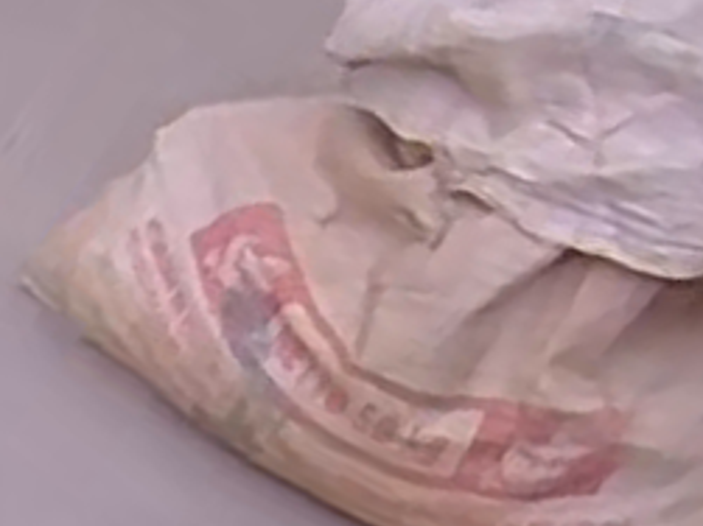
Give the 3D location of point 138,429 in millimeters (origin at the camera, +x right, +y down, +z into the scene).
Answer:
(-150, 118, 1319)

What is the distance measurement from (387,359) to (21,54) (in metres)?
0.466

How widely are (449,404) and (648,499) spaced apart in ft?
0.468

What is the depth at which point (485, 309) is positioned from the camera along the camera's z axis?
117.6cm

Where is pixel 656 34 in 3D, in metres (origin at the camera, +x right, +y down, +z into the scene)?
(0.177, -0.134, 1.122)

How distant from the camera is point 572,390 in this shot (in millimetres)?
1191

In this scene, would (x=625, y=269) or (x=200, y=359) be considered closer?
(x=625, y=269)

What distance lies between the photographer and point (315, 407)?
4.007 ft

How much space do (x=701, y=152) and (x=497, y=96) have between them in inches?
5.12

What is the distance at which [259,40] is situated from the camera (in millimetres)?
1506

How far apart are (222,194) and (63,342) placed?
160 millimetres

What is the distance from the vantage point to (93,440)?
4.304 feet

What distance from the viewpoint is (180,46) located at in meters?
1.496

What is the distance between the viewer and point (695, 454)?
1216 mm

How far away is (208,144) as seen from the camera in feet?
4.366

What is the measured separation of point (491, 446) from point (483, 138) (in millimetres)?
192

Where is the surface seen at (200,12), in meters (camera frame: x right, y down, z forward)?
(-0.122, -0.203, 1.510)

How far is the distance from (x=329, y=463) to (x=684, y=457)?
22.2 centimetres

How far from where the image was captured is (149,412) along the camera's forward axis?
1.327 metres
